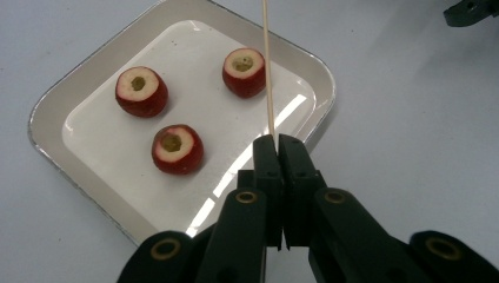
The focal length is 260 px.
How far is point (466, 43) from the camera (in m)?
0.19
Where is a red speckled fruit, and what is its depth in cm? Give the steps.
Pixel: (140, 91)
Opposite edges: (141, 66), (141, 117)
Span in the image = 117 - 66 = 51 px
True span ≈ 3.2 cm
Depth = focal length * true span / span in the image = 260 * 3.2 / 51 = 16.3 cm
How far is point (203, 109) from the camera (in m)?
0.17
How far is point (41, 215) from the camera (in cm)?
14.9
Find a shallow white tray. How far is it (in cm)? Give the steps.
Pixel: (94, 140)
Opposite edges: (92, 197), (254, 24)
Span in the image = sqrt((254 - 92)^2 + (197 - 24)^2) = 237 px
True span ≈ 15.0 cm
Depth = focal length * true span / span in the image = 260 * 15.0 / 237 = 16.5 cm
